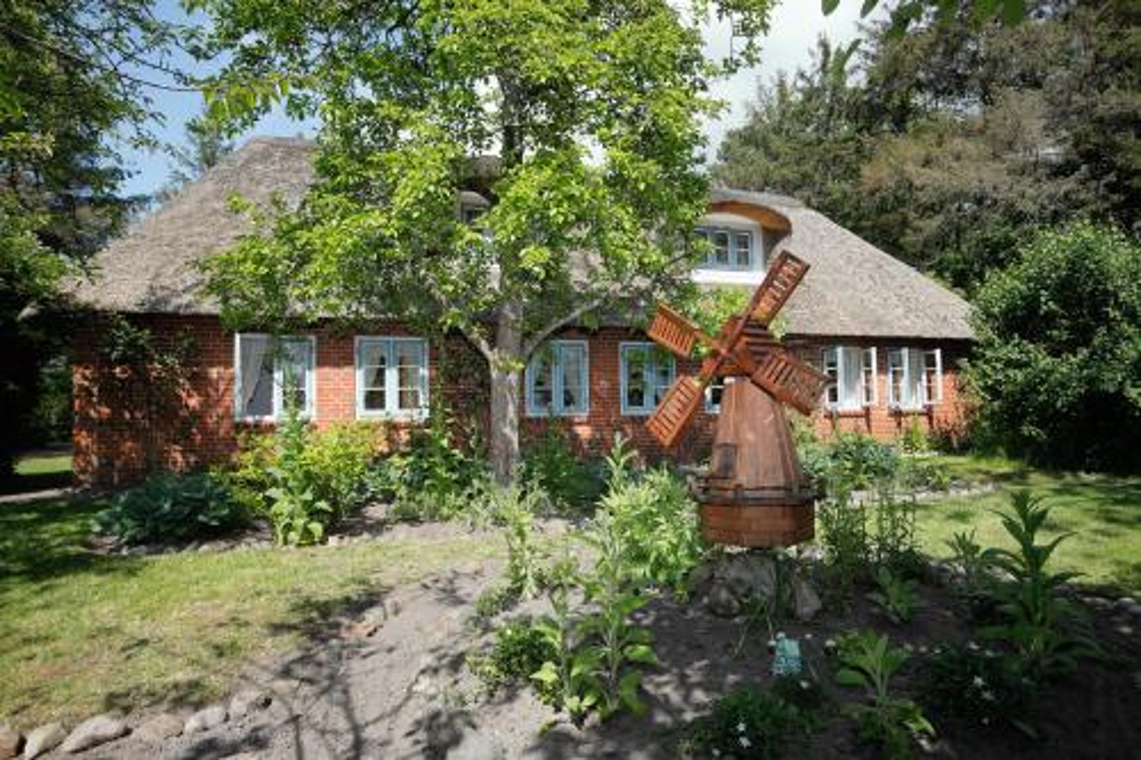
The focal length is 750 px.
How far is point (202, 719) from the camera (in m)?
4.867
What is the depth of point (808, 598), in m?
5.344
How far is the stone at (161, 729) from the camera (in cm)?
473.4
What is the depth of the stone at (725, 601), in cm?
537.5
